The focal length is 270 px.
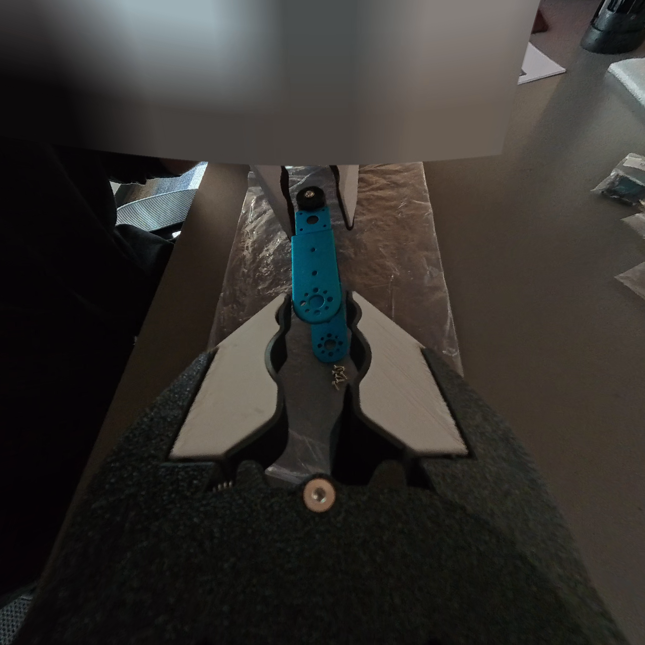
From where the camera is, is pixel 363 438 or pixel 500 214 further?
pixel 500 214

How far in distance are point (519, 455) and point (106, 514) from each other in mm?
88

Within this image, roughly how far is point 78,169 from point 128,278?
0.097 m

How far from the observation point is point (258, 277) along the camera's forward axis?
0.742 feet

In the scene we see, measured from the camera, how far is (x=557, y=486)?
13.4cm

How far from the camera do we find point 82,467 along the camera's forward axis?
23.1 cm

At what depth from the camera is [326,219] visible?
0.177 m

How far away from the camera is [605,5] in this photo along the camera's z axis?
0.276 m

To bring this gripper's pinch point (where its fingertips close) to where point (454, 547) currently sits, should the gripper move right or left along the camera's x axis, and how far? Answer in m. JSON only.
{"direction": "right", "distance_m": 0.023}

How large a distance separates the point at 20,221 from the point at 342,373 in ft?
0.778

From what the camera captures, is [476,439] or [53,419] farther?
[53,419]

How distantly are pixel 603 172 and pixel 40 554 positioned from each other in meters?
0.547

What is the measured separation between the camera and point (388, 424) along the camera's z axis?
0.226ft

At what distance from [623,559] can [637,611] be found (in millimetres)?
17

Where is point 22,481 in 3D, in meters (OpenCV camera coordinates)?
(-0.217, 0.115, 0.196)

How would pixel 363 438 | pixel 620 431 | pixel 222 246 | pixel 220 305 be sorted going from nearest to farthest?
1. pixel 363 438
2. pixel 620 431
3. pixel 220 305
4. pixel 222 246

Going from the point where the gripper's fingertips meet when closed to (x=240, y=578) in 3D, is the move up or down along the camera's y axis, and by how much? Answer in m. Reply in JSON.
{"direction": "down", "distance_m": 0.055}

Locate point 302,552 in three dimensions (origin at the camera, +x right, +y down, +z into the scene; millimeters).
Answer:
(-3, 38, 44)

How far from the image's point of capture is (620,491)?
0.129m

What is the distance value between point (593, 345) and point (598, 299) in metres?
0.034

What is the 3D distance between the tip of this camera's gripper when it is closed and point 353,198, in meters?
0.092

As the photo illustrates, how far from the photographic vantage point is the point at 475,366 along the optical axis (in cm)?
16.7

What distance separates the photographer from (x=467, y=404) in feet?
0.243

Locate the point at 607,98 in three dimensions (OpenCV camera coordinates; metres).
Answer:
(0.271, -0.213, 0.257)

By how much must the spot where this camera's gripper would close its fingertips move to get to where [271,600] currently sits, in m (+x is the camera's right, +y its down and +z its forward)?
(-0.007, 0.056, -0.113)

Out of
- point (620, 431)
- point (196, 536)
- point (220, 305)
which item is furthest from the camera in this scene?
point (220, 305)

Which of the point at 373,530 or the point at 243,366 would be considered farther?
the point at 243,366
